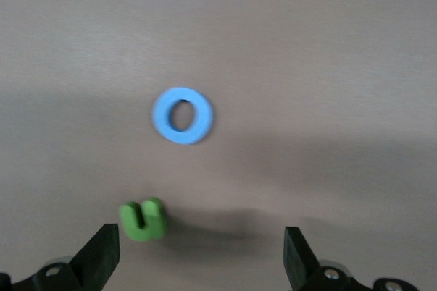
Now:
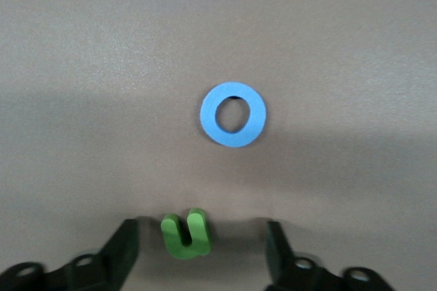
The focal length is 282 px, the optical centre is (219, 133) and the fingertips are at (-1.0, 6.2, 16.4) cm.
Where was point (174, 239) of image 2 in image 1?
[130, 223]
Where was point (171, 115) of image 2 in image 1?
[129, 114]
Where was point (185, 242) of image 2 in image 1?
[141, 226]
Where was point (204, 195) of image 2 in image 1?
[159, 186]
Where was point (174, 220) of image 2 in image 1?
[131, 206]
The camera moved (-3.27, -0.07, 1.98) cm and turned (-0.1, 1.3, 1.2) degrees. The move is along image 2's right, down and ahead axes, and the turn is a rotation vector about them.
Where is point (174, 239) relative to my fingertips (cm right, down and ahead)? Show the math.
Match in image 1: (130, 223)
Lens distortion: small
Without the rotation = (130, 223) rotated by (0.1, -1.3, -1.2) degrees = (125, 225)
Disparity in x = 125 - 174 = -49 px
Pixels from centre = 125 - 219 = -94 px
Depth = (focal length * move right - pixels from centre * move ahead) / disparity = (282 * (-3.27) - (-94) * 1.98) / (-49) = (-922.14 - (-186.12)) / (-49) = -736.02 / (-49) = 15.0 cm
Right of the camera = (x - centre x) * depth / focal length = (174 - 219) * 15.0 / 282 = -2.4 cm
Down from the camera = (y - centre y) * depth / focal length = (239 - 133) * 15.0 / 282 = 5.6 cm
From the fingertips = (right, down, depth) - fingertips = (-2.4, 5.6, 15.0) - (-1.0, 6.2, 16.4) = (-1.4, -0.6, -1.4) cm
Would the fingertips close on that exact spot? yes
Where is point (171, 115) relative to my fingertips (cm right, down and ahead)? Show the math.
Match in image 1: (129, 114)
Lens distortion: small
Without the rotation = (129, 114) rotated by (0.1, -1.3, -1.2) degrees = (121, 115)
Disparity in x = 121 - 171 = -50 px
Pixels from centre = 121 - 219 = -98 px
Depth = (focal length * move right - pixels from centre * move ahead) / disparity = (282 * (-3.27) - (-98) * 1.98) / (-50) = (-922.14 - (-194.04)) / (-50) = -728.1 / (-50) = 14.6 cm
Right of the camera = (x - centre x) * depth / focal length = (171 - 219) * 14.6 / 282 = -2.5 cm
Down from the camera = (y - centre y) * depth / focal length = (115 - 133) * 14.6 / 282 = -0.9 cm
From the fingertips = (right, down, depth) - fingertips = (-2.5, -0.9, 14.6) - (-1.0, 6.2, 16.4) = (-1.5, -7.1, -1.8) cm
Would the fingertips close on that exact spot? no
